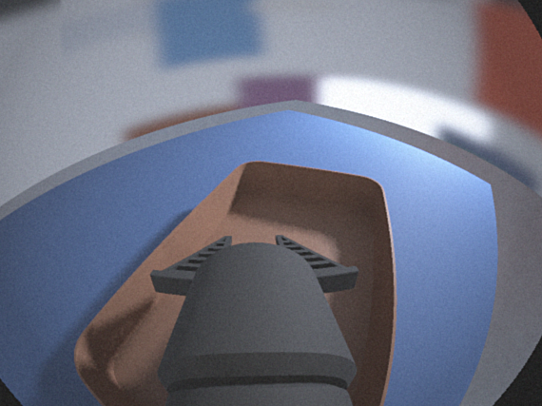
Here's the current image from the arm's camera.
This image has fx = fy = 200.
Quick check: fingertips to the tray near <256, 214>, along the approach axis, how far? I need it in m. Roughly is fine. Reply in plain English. To be level with the tray near <256, 214>, the gripper must still advance 0.09 m.
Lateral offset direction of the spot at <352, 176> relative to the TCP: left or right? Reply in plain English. With respect to the fingers, the spot at <352, 176> is located on the right.
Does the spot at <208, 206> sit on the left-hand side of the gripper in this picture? Yes
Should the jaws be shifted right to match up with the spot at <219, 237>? No
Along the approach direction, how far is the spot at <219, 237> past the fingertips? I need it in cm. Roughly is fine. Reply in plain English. The forward offset of the spot at <219, 237> from the gripper's fingertips along the approach axis is 6 cm.
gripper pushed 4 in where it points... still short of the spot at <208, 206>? No
